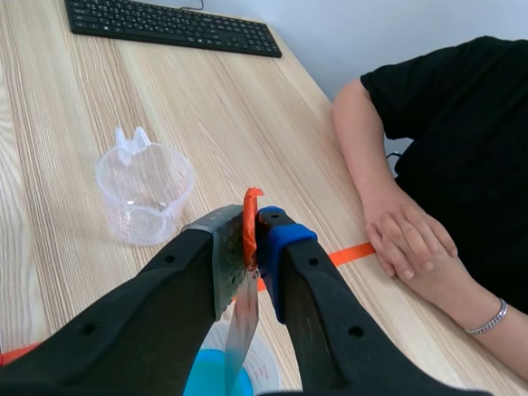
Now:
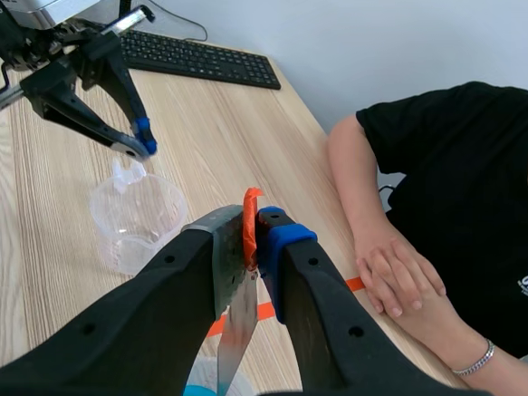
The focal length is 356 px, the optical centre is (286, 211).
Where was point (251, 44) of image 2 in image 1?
[250, 12]
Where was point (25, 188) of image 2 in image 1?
[30, 163]
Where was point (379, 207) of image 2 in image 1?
[387, 171]
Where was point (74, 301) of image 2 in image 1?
[87, 272]
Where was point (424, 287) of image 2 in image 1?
[435, 249]
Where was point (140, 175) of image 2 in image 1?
[144, 144]
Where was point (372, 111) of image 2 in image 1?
[377, 74]
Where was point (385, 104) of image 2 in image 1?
[390, 66]
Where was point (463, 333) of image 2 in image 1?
[475, 292]
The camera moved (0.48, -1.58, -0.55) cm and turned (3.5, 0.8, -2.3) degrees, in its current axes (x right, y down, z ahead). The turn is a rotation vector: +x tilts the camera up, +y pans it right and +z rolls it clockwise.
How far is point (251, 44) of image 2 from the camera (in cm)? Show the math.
Same point in image 1: (250, 12)
Lens distortion: small
Corrected for the turn = (250, 12) rotated by (-3.5, -0.8, 2.3) degrees = (254, 38)
Disparity in y = 38 - 44 = -6 px, too small to triangulate
Depth by eye ~ 89.7 cm
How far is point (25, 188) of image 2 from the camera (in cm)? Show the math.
Same point in image 1: (30, 163)
Lens distortion: small
Corrected for the turn = (30, 163) rotated by (-3.5, -0.8, 2.3) degrees = (26, 174)
Disparity in y = 174 - 188 = -14 px
Pixels from centre = 174 - 211 = -37 px
Depth = (focal length * move down - pixels from centre * move ahead) / disparity = (356 * (-1.58) - (-37) * (-0.55)) / (-14) = (-562.48 - 20.35) / (-14) = -582.83 / (-14) = 41.6 cm
